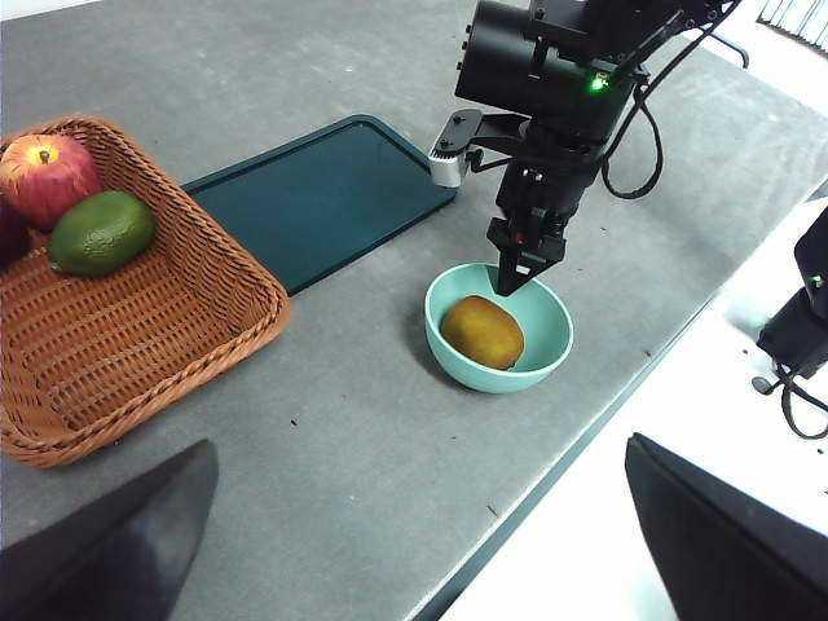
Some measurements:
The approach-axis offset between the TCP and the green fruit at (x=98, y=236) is 33.1 cm.
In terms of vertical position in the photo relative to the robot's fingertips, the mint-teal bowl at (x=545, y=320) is further up.
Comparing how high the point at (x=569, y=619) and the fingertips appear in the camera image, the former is lower.
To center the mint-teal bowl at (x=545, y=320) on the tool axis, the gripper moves 10.0 cm right and 10.7 cm down.
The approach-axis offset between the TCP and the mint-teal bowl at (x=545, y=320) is 35.0 cm.
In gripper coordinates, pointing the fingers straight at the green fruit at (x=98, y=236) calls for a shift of 24.6 cm left and 3.2 cm down.
